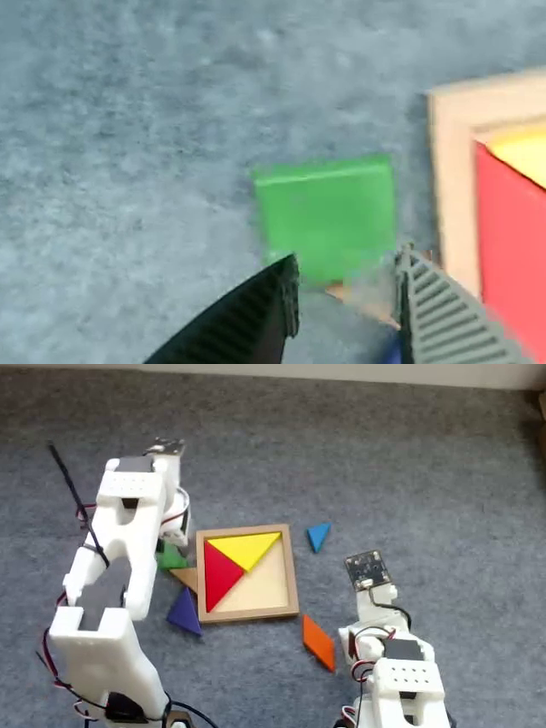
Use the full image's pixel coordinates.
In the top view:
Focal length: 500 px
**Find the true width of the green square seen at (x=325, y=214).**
0.04m

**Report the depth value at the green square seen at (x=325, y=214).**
0.13m

